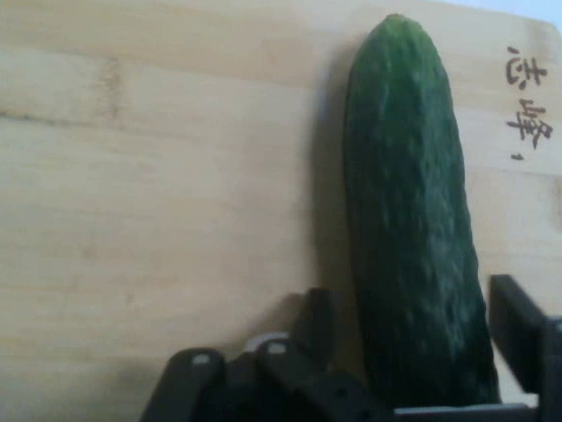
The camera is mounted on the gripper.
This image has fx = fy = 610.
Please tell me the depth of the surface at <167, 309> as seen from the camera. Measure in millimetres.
188 mm.
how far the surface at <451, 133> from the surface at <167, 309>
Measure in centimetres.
10.3 cm.
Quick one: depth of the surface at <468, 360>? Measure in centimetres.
17.1 cm.
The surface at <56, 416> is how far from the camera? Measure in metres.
0.176 m.
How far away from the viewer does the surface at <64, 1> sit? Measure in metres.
0.203 m.
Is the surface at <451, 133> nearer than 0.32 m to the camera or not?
Yes.
